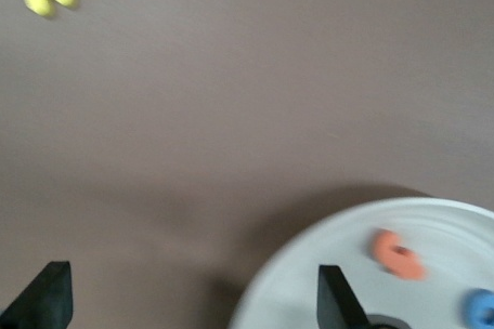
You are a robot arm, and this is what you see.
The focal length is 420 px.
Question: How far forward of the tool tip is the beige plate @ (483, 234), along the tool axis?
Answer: 5.9 cm.

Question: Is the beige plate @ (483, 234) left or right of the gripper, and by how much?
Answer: 15.1 cm to the right.

